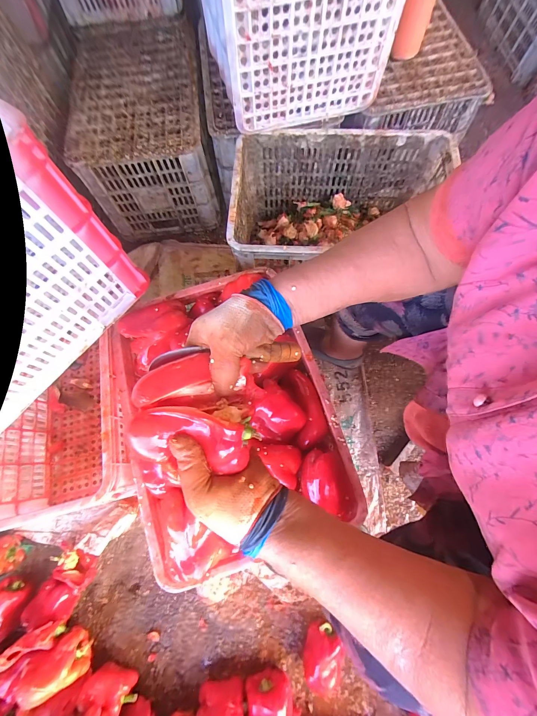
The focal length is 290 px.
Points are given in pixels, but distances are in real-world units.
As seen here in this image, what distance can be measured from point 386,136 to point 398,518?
0.927 meters

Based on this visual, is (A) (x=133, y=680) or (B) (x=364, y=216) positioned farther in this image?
(B) (x=364, y=216)

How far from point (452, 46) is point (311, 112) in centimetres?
48.2

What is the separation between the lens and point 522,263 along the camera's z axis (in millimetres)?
202

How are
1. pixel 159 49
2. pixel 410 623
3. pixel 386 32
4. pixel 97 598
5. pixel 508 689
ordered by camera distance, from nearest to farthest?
pixel 508 689 → pixel 410 623 → pixel 386 32 → pixel 97 598 → pixel 159 49

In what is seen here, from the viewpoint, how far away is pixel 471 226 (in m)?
0.237

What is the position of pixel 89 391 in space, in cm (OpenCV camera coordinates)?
(-49.4, 9.2, 79.0)

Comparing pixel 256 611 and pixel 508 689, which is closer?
pixel 508 689

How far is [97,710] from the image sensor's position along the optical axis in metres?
0.556

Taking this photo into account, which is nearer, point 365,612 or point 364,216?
point 365,612

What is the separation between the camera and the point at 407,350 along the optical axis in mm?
465

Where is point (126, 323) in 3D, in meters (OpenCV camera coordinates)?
(-0.267, -0.064, 0.538)

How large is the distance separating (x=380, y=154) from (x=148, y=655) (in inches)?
51.97

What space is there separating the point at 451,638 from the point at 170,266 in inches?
38.06

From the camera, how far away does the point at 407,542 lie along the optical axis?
304 millimetres

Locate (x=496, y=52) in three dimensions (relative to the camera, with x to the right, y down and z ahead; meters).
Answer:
(0.943, -1.262, 1.179)

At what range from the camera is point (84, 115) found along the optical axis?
0.723 meters

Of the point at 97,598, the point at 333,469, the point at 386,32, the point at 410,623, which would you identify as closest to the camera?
the point at 410,623

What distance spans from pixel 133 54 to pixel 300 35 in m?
0.535

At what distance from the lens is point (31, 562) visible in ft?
2.341

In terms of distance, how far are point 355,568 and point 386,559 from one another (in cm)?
3.0

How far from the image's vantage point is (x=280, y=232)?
853 mm

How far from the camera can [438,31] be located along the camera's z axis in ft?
2.556
